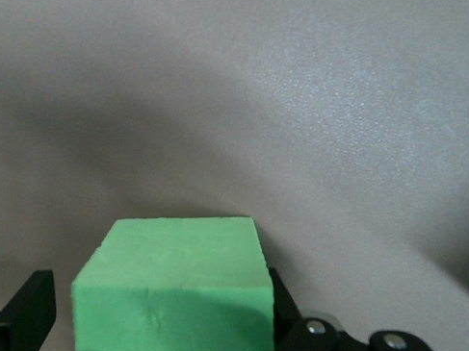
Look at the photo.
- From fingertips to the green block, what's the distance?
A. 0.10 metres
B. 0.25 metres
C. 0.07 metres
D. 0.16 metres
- C
